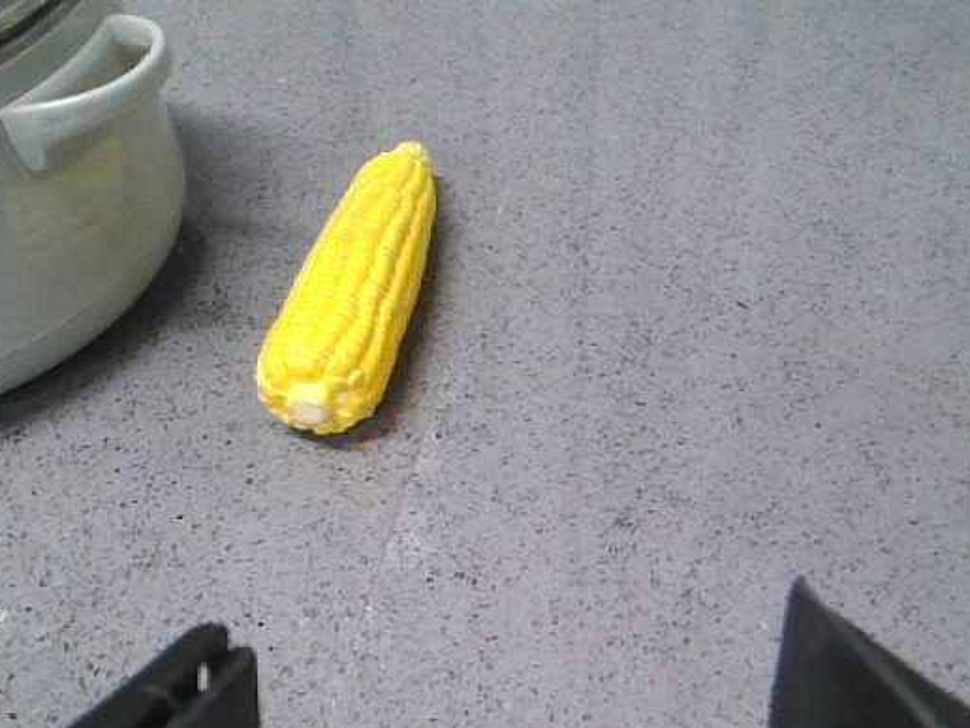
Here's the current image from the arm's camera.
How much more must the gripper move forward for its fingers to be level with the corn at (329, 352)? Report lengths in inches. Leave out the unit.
9.2
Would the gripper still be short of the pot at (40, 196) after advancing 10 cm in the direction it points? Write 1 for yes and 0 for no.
1
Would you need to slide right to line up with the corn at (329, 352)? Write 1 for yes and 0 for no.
0
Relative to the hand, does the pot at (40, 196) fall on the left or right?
left
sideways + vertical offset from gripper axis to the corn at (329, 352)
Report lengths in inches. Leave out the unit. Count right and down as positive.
(-2.6, 0.9)
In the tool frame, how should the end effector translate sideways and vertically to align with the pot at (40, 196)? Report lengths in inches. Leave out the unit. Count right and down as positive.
(-6.7, -1.2)
